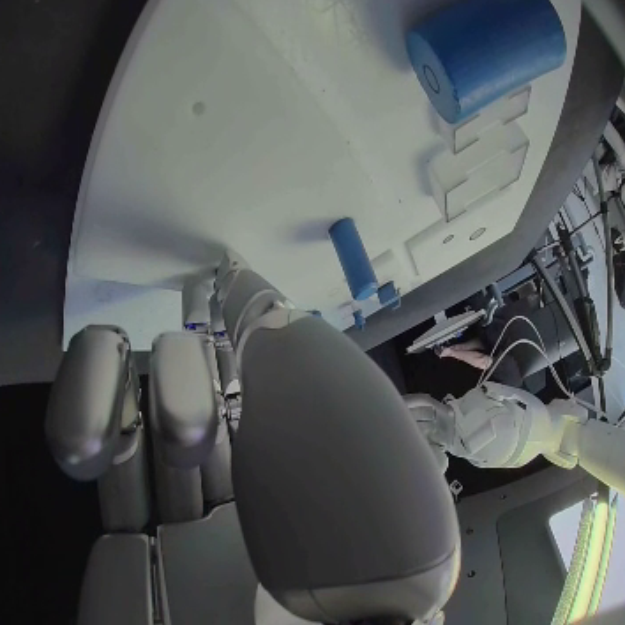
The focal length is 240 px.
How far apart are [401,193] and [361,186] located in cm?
3.8

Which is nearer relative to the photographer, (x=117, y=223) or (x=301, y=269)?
(x=117, y=223)

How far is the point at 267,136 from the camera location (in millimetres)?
88

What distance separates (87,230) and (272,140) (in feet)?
0.281

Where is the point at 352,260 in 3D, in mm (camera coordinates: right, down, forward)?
(22, -23, 132)

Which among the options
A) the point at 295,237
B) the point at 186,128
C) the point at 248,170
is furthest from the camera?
the point at 295,237

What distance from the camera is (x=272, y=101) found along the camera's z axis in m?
0.077

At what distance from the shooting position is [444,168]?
128 millimetres

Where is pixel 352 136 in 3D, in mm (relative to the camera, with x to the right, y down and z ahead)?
(20, -67, 104)

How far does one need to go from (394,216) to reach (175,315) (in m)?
0.178

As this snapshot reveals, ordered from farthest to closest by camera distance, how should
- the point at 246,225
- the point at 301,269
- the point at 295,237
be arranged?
the point at 301,269 > the point at 295,237 > the point at 246,225

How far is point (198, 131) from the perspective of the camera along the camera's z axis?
0.072 meters

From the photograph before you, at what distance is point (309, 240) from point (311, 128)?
2.73 inches

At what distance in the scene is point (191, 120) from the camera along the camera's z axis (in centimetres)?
6.7

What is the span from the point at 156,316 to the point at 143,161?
4.46 inches

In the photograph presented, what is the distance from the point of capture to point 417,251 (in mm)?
227

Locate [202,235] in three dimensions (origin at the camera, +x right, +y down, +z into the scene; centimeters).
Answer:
(-5.5, -3.3, 11.1)

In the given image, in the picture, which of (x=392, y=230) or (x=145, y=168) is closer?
(x=145, y=168)

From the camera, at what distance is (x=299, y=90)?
77mm

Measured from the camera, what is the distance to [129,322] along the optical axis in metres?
0.143

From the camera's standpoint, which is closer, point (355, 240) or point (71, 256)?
point (71, 256)

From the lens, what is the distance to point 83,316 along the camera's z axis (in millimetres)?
109

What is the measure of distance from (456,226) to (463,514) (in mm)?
3165
